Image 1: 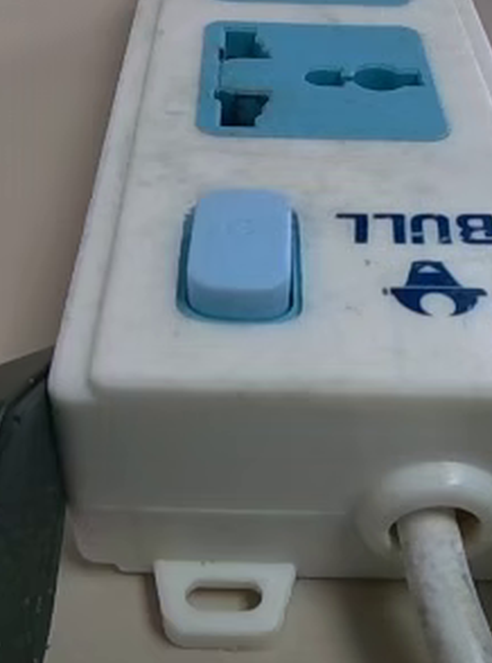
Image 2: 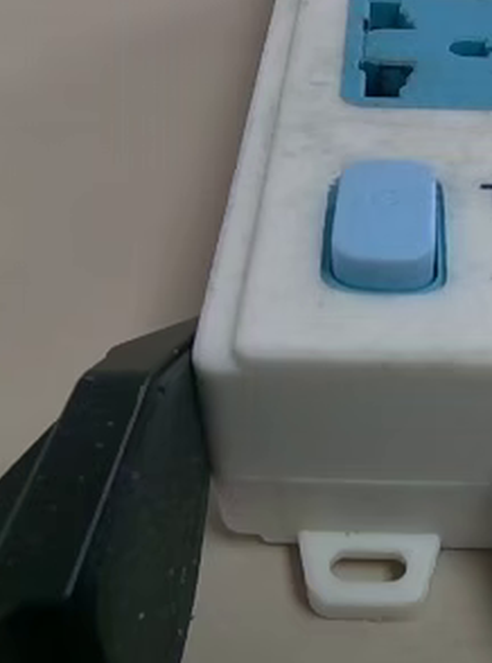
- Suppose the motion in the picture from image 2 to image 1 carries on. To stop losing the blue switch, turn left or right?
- left
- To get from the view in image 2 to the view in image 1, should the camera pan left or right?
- right
